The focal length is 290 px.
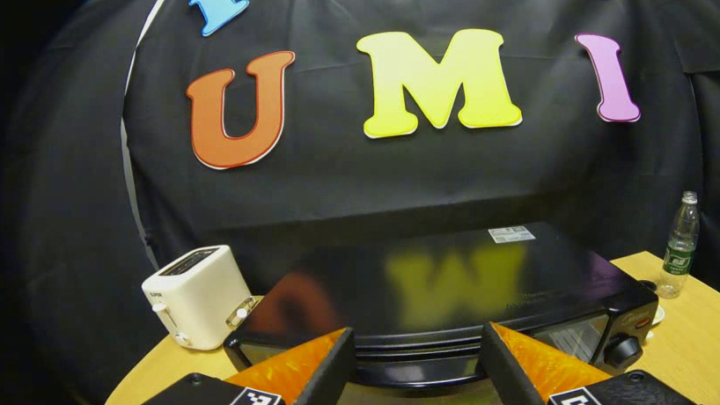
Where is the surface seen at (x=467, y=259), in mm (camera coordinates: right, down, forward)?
(90, 55, 220)

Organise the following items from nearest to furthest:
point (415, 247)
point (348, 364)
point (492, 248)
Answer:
1. point (348, 364)
2. point (492, 248)
3. point (415, 247)

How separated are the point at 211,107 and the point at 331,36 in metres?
0.32

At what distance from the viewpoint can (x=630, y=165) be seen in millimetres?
416

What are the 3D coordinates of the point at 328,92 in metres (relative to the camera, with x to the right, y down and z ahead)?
(-0.071, -0.244, 0.518)

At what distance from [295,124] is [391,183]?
233 mm

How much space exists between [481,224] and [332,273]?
351mm

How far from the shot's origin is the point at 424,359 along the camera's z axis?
5.05 inches

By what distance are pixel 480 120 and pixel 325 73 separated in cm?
32.6

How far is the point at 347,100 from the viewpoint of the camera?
51.2 centimetres

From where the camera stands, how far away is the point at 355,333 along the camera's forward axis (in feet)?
0.50

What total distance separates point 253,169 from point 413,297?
473mm

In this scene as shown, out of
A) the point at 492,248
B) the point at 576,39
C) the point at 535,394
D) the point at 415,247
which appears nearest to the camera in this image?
the point at 535,394

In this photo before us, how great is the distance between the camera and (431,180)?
49.4 centimetres

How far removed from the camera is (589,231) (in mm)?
464

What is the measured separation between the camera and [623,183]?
428 mm

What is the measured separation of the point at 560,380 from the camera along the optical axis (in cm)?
6.3

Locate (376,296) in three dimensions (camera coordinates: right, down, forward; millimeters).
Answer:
(10, 76, 192)

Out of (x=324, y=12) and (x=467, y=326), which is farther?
(x=324, y=12)

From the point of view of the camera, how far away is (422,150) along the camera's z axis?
494 mm

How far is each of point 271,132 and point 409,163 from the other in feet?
0.94

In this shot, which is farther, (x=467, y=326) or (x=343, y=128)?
(x=343, y=128)
